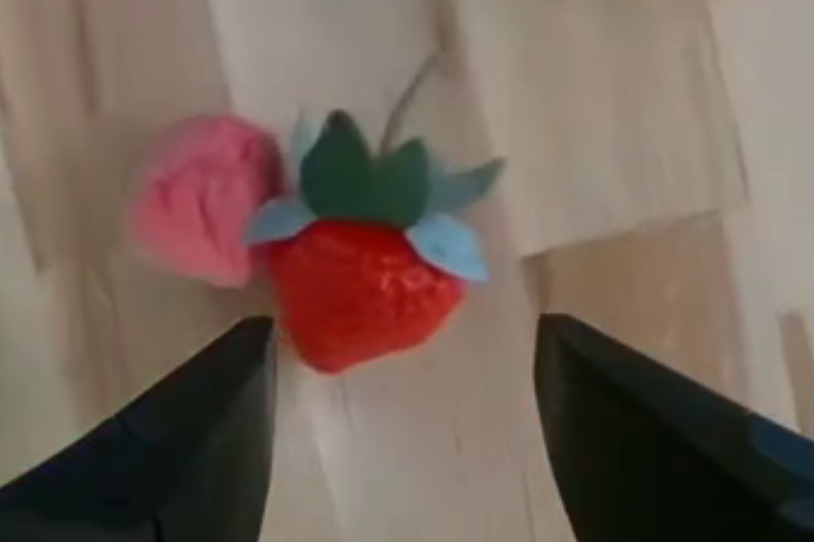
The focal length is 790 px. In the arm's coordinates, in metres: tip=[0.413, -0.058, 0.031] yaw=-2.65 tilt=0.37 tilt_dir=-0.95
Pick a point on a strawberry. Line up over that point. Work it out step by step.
Strawberry: at (370, 256)
Going straight down, the gripper lands at: (410, 335)
Error right in the picture ≈ -0.006 m
Error up in the picture ≈ 0.012 m
Picture right, in the arm's axes = (cos(yaw), sin(yaw)) = (cos(-2.65), sin(-2.65)) = (-0.882, -0.472)
Picture up, in the arm's axes = (-sin(yaw), cos(yaw)) = (0.472, -0.882)
Move = error right × picture right + error up × picture up = -0.006 × (-0.882, -0.472) + 0.012 × (0.472, -0.882) = (0.011, -0.008) m
Goal = tip + move = (0.413, -0.058) + (0.011, -0.008) = (0.424, -0.066) m
Distance to move = √(0.011² + (-0.008)²) = 0.014 m
Lined up already (within 0.02 m)? 0.014 < 0.02, so yes
